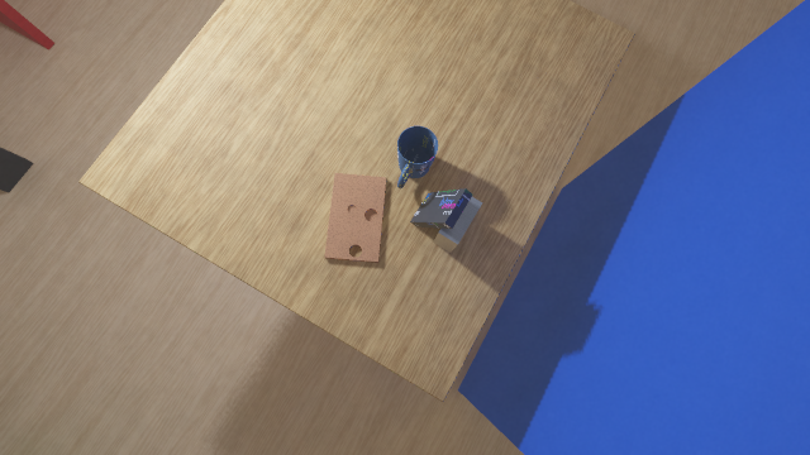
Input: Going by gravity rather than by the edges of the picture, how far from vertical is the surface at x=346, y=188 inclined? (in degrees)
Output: 90°
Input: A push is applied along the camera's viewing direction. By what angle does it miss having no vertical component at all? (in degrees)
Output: 77°
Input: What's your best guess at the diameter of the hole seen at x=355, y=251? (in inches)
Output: 1.0 in
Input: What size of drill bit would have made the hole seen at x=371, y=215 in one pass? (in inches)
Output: 1.0 in
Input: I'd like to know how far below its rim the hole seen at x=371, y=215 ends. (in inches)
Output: 0.4 in
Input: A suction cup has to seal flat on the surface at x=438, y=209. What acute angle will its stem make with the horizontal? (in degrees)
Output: 25°
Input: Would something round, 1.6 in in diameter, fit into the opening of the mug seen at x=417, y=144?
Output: Yes
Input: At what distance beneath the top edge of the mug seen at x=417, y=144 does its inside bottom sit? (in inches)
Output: 3.6 in
